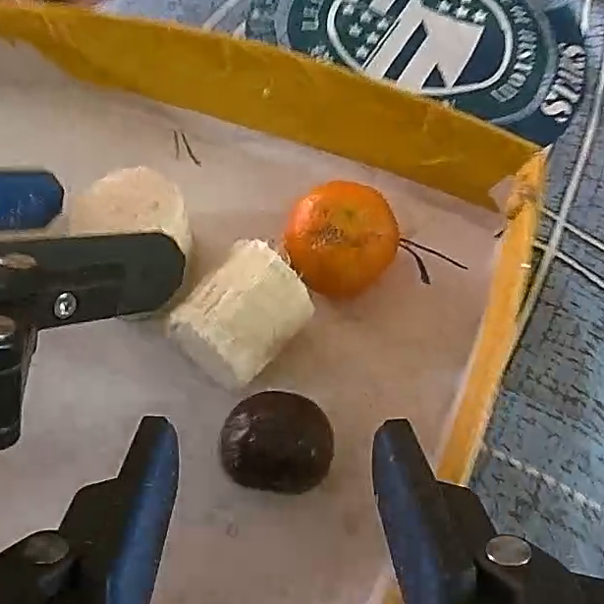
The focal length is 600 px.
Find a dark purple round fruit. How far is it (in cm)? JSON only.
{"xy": [277, 439], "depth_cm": 14.6}
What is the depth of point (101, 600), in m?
0.068
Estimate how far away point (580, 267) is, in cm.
18.6
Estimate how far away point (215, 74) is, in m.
0.199
